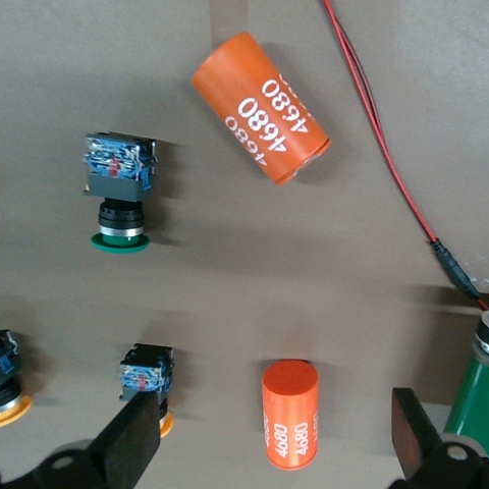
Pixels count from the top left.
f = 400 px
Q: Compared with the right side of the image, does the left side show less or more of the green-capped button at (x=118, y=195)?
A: More.
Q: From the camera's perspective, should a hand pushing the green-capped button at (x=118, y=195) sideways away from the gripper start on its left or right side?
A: Right.
